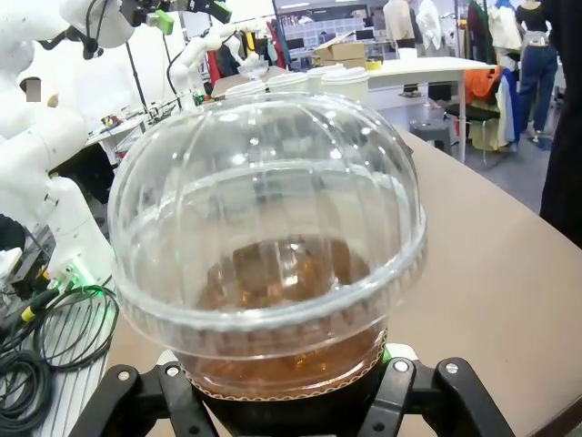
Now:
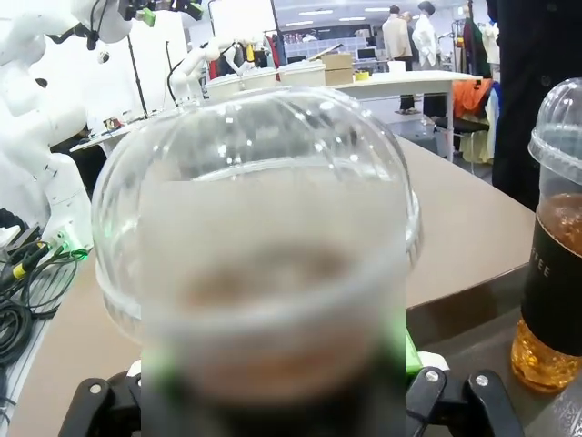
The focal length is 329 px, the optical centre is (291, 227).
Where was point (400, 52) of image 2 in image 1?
[402, 34]
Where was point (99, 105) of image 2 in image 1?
[96, 103]
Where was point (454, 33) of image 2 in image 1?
[456, 14]
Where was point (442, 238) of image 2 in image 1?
[531, 312]
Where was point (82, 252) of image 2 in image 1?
[95, 288]
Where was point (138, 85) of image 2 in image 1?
[136, 79]
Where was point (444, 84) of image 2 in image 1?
[457, 73]
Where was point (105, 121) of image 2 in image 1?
[103, 119]
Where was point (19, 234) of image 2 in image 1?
[21, 260]
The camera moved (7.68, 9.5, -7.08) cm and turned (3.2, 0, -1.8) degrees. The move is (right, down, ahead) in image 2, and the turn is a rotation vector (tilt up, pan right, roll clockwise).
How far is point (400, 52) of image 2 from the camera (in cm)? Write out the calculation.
Same point in image 1: (402, 34)
Lens distortion: too large to triangulate
Depth by eye ≈ 429.2 cm
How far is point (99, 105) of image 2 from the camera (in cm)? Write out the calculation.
Same point in image 1: (96, 103)
Lens distortion: too large to triangulate
Depth by eye ≈ 214.1 cm
